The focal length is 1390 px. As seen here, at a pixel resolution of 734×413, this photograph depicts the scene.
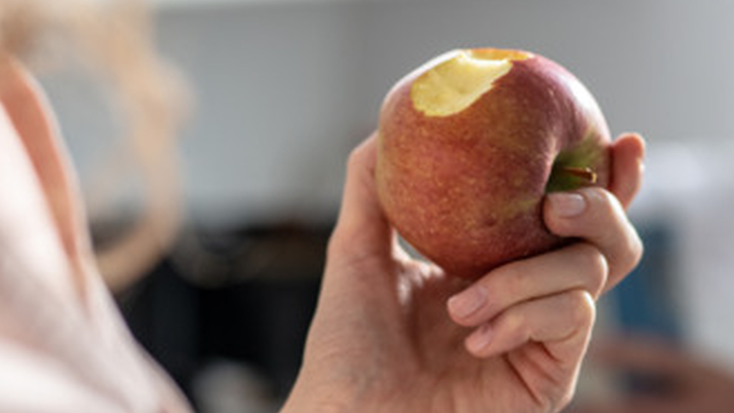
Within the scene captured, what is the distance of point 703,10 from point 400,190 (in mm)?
1831

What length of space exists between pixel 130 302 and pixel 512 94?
1207 mm

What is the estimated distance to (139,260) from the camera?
4.33 feet

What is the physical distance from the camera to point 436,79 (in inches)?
24.9

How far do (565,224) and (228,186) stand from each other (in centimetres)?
172

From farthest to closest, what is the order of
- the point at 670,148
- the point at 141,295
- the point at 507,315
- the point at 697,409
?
the point at 670,148
the point at 141,295
the point at 697,409
the point at 507,315

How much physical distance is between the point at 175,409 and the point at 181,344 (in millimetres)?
1398

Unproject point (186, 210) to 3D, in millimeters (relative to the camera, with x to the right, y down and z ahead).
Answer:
(-255, 6, 1967)

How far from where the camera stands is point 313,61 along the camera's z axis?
2444mm

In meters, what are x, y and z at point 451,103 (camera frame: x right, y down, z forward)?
(0.04, -0.05, 0.62)

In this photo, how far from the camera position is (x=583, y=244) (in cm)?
59

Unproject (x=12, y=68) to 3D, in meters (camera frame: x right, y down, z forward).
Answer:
(-0.13, -0.05, 0.50)

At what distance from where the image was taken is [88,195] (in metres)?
0.55

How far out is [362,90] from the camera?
2559 mm

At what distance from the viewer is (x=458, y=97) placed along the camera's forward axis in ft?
2.03

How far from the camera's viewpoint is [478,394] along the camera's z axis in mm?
609

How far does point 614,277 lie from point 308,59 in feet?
6.06

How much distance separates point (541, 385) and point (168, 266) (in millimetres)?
1237

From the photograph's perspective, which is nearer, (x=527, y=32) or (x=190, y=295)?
(x=190, y=295)

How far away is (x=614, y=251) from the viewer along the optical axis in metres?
0.60

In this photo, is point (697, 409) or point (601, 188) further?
point (697, 409)

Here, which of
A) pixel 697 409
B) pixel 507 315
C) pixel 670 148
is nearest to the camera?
pixel 507 315
